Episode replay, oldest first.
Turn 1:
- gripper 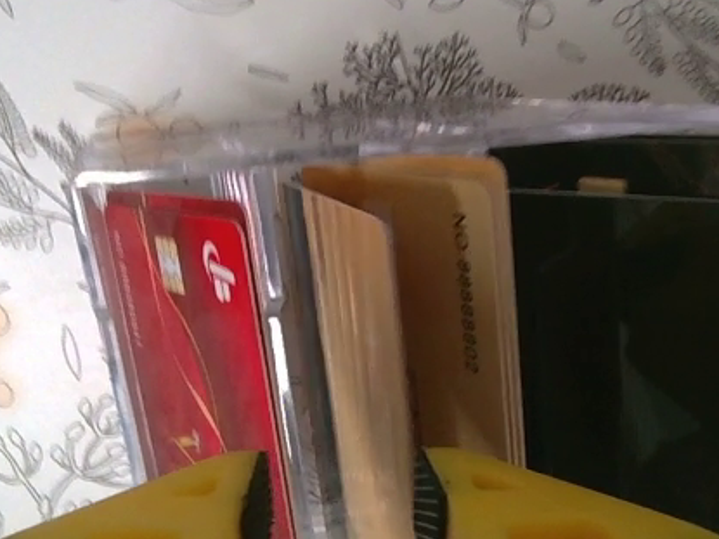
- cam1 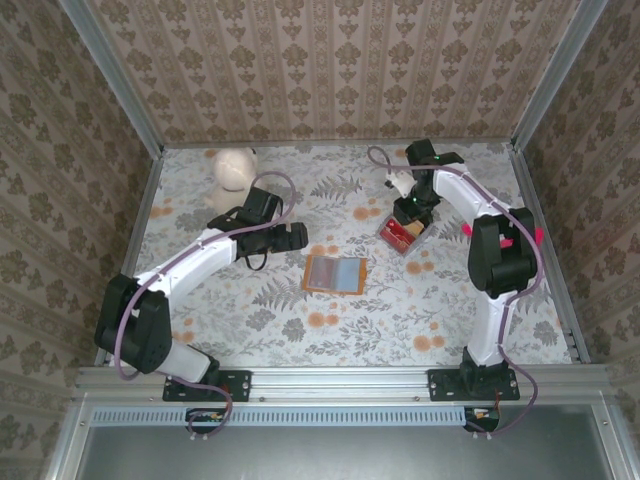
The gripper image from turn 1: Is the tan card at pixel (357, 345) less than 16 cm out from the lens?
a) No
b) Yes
b
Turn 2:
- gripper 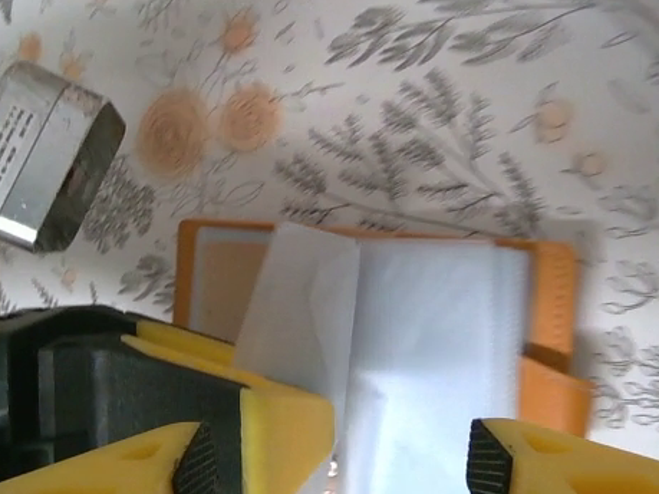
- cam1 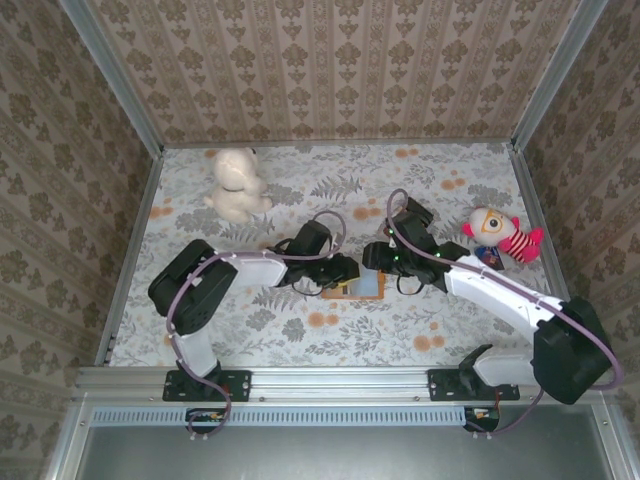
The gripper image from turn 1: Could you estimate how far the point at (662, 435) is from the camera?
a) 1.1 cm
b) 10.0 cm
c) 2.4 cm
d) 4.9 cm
b
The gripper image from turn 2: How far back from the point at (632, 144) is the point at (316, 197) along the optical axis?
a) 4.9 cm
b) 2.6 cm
a
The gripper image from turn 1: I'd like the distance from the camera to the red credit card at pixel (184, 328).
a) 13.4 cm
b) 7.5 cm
a
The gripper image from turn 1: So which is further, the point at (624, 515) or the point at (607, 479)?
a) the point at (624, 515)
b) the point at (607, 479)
b
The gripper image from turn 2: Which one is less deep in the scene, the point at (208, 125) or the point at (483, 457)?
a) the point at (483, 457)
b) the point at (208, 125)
a
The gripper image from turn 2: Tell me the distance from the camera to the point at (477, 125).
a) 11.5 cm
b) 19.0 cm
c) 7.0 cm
b
